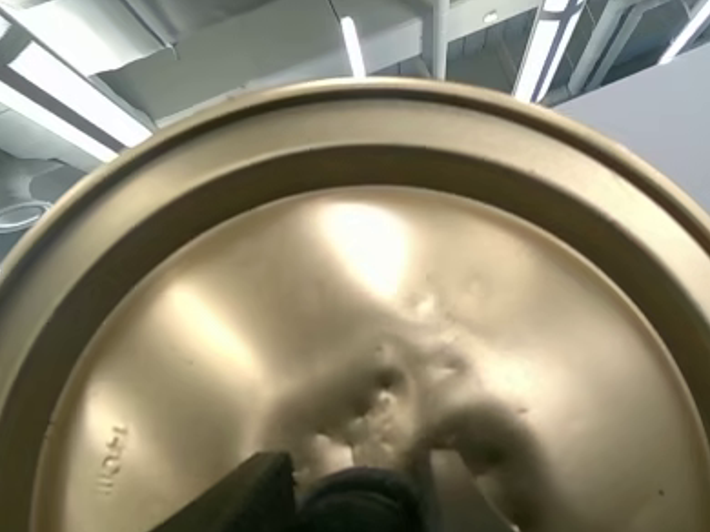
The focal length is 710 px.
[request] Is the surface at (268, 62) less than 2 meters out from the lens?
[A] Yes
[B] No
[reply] B
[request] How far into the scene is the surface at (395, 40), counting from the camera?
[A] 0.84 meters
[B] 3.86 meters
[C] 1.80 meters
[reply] B
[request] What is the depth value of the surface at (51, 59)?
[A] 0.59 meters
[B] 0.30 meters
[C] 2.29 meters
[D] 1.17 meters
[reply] C
